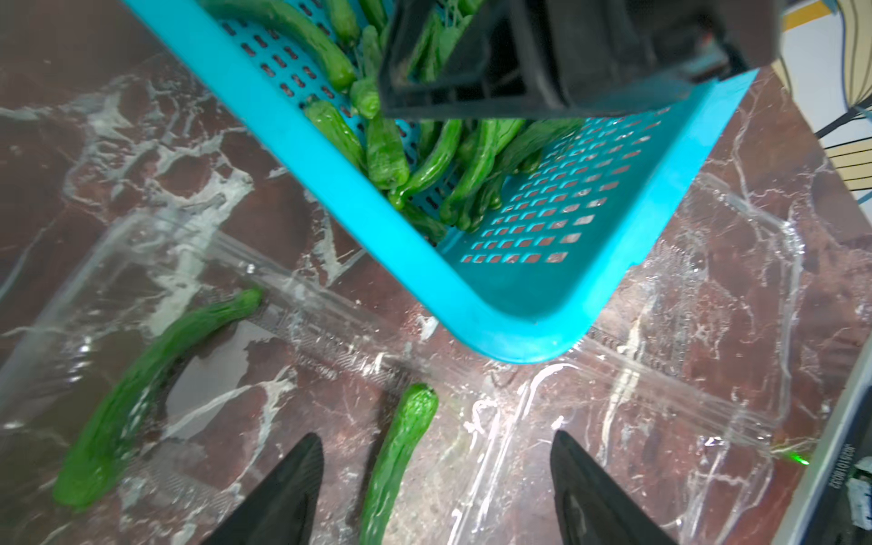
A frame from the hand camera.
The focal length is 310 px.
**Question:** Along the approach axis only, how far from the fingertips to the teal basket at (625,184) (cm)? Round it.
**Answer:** 6 centimetres in the pointing direction.

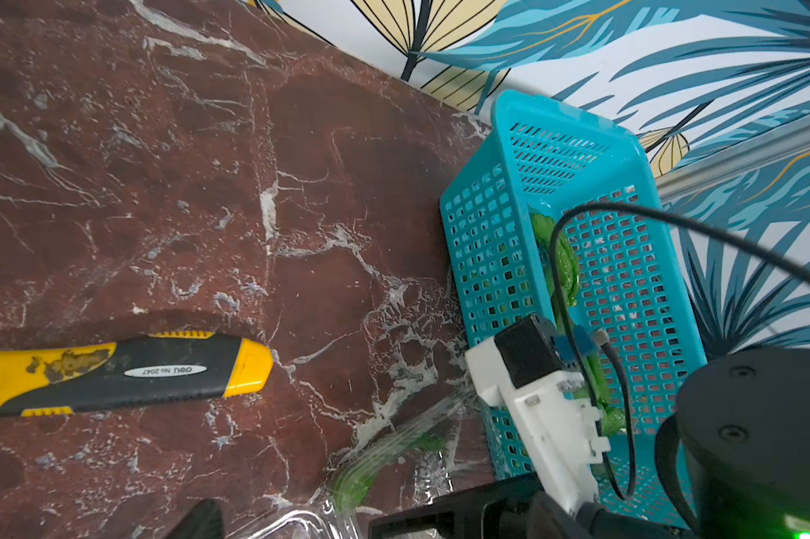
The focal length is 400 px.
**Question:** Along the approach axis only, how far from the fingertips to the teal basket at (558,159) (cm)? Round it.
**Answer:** 36 centimetres in the pointing direction.

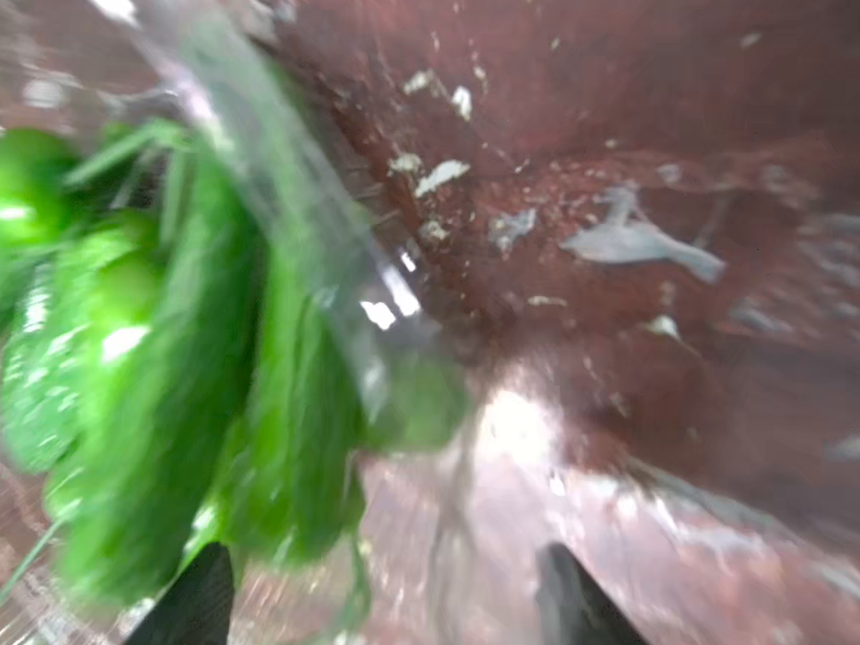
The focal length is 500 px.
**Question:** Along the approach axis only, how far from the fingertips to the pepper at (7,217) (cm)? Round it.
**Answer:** 4 centimetres in the pointing direction.

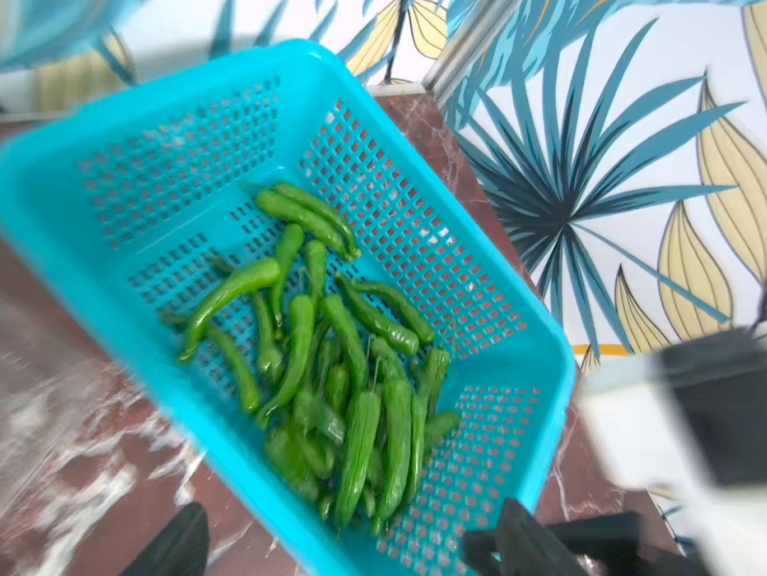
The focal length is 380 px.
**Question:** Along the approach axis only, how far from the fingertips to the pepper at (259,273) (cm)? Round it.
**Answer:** 23 centimetres in the pointing direction.

